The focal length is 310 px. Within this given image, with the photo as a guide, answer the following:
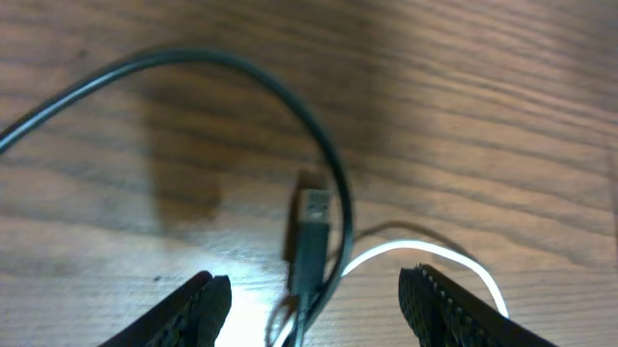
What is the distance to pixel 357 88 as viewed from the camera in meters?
0.13

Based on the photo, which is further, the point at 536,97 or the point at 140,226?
the point at 536,97

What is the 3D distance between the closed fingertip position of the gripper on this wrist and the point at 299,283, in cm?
3.1

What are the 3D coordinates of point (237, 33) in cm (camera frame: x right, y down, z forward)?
(-2.7, -5.1, 11.3)

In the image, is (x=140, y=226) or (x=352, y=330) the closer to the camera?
(x=140, y=226)

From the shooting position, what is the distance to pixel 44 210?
0.10m

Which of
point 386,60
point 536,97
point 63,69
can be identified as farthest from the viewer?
point 536,97

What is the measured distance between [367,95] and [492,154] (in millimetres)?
73

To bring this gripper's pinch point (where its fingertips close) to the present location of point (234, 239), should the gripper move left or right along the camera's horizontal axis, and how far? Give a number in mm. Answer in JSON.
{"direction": "left", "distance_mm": 29}

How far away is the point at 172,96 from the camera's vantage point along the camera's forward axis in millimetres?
110

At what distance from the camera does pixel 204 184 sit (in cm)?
11.7

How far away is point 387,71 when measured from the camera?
13.1 cm

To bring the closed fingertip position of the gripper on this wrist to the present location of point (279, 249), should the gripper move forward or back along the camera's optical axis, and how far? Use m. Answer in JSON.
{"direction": "forward", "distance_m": 0.033}

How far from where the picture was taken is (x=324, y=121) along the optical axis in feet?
0.41

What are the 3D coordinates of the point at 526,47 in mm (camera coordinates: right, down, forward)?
(104, -61, 150)

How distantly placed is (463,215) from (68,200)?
0.16m

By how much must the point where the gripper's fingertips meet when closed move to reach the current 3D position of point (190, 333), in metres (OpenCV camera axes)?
(-0.028, 0.004, -0.021)

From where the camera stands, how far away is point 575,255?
0.585 ft

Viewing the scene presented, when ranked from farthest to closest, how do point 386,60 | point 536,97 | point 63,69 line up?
point 536,97
point 386,60
point 63,69

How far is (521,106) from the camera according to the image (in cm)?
15.3

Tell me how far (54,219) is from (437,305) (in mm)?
122

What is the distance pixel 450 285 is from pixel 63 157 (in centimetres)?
12.3

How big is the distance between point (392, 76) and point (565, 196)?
124 mm

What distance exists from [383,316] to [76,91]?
0.499 feet

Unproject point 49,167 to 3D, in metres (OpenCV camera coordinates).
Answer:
(-0.087, -0.002, 0.103)

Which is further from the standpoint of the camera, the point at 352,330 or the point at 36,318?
the point at 352,330

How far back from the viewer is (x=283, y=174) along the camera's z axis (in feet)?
0.41
